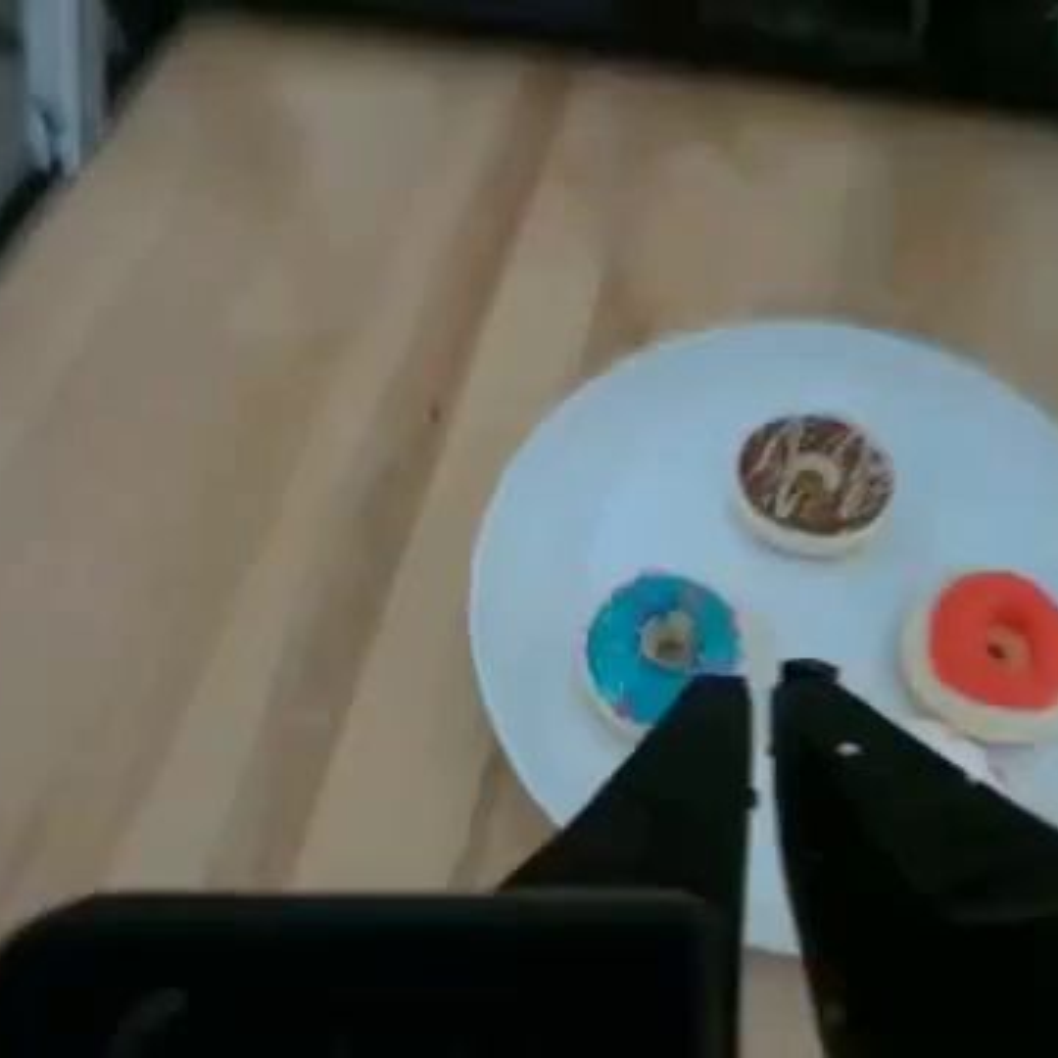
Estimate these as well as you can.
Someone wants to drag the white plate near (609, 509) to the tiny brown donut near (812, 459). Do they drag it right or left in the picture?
Right
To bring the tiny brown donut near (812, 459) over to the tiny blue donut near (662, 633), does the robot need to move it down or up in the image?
Down
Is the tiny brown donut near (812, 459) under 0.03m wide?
No
